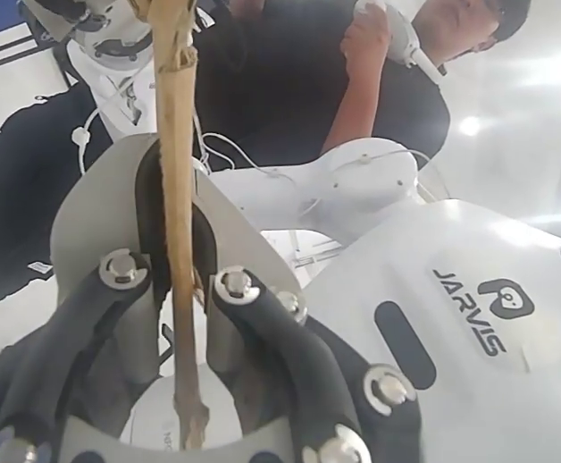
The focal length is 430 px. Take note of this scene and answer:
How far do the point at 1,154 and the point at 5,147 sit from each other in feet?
0.07

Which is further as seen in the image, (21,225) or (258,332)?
(21,225)

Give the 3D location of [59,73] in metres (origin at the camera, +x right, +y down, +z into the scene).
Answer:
(-1.698, -1.220, 2.956)

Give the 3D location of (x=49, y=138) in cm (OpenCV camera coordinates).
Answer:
(-51.5, -20.4, 87.0)

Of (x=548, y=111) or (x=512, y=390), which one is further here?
(x=548, y=111)

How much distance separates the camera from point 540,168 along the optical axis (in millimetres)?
5434

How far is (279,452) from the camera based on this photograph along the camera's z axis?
69 mm

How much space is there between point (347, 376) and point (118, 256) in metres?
0.05

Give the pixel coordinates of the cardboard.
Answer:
(173,61)

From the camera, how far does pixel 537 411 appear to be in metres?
0.31

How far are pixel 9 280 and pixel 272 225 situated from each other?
0.78 m

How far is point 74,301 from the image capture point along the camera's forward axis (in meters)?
0.08

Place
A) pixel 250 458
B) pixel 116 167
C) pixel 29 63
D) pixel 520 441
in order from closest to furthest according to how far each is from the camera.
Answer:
pixel 250 458, pixel 116 167, pixel 520 441, pixel 29 63

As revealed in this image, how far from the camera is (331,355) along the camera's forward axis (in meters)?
0.09

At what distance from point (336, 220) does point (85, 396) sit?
0.49m

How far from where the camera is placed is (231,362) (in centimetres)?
9.3

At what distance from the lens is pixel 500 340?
13.01 inches

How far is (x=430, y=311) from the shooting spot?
14.18 inches
